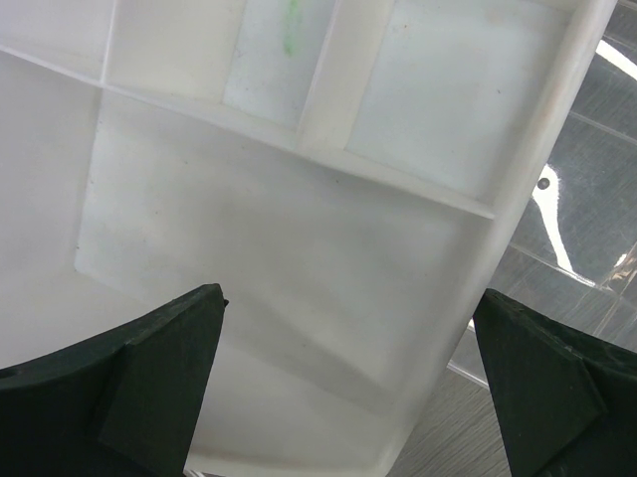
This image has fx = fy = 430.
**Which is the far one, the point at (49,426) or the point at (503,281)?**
point at (503,281)

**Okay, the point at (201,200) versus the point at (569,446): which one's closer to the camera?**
point at (569,446)

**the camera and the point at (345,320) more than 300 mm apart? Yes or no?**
No.

